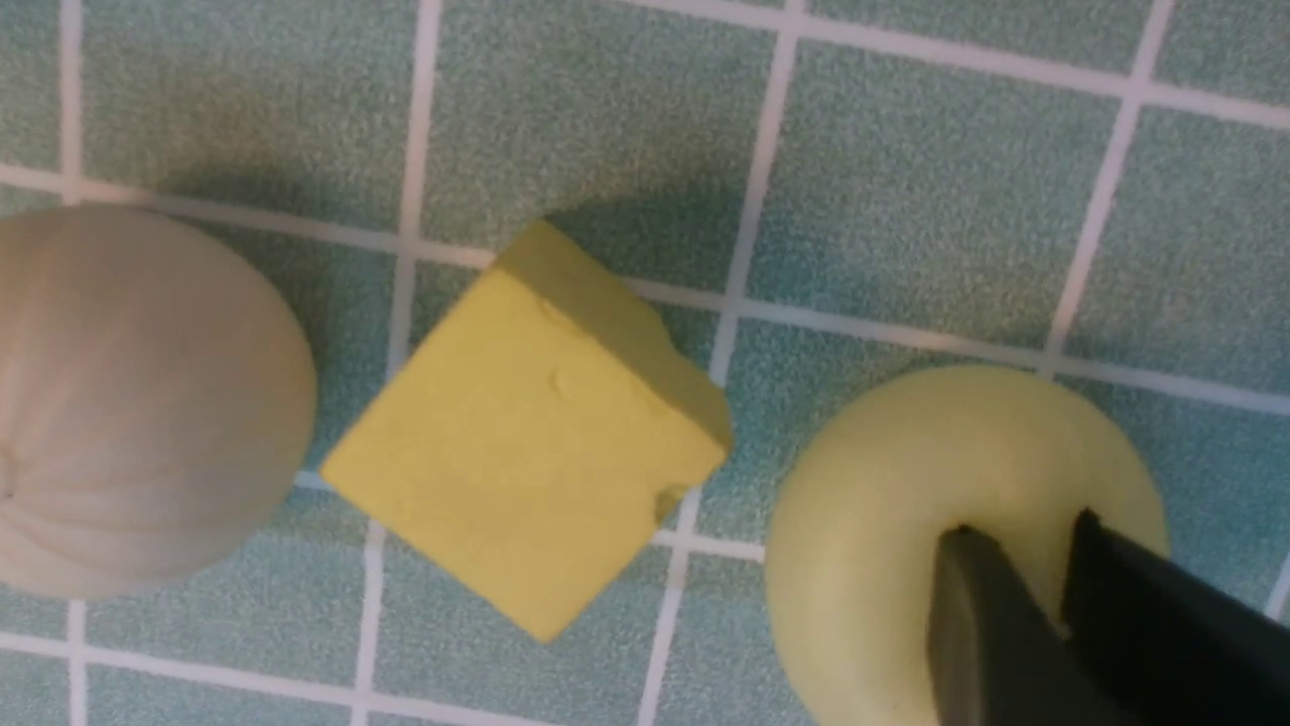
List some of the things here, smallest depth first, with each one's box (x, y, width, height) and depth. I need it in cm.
- yellow cheese block: [320, 222, 413, 420]; 10.4 cm
- yellow potato: [766, 366, 402, 360]; 11.4 cm

